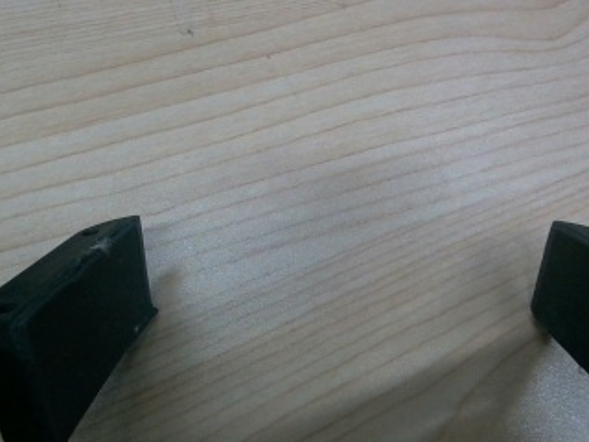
Query: Give me the range from the camera to the point at (96, 139). (Unit: centimeters) Roughly is fine.
Result: 12 cm
Query: How far off is the point at (328, 129) from whoever took this picture? (Unit: centimeters) Roughly is fine.
Result: 12 cm
Query: Depth estimate for the point at (523, 376), please. (Unit: centimeters) Roughly is fine.
Result: 9 cm
Query: distance camera the point at (133, 188)
(Unit: centimeters) Roughly is fine.
Result: 11 cm
